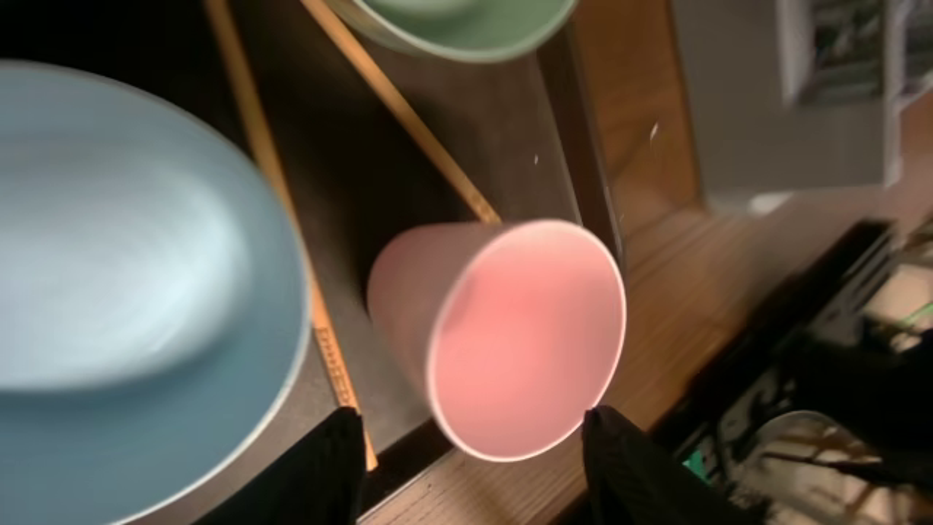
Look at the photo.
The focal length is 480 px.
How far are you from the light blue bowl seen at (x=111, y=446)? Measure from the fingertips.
approximately 12.5 centimeters
